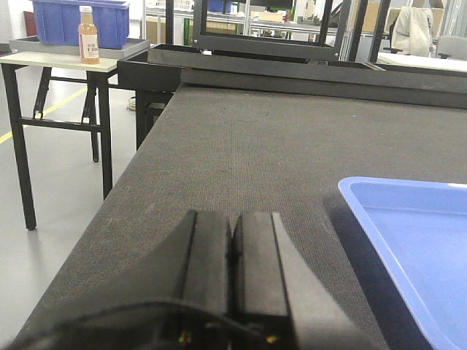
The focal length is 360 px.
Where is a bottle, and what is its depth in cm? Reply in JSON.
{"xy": [88, 33], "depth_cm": 119.1}
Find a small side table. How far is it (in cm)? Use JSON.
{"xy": [59, 61], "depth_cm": 120.6}
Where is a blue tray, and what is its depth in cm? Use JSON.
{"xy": [416, 249], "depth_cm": 36.1}
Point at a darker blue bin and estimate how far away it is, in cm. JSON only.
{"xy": [58, 25], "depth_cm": 130.3}
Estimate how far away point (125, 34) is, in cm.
140.2
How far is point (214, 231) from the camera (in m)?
0.097
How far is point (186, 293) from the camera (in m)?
0.072
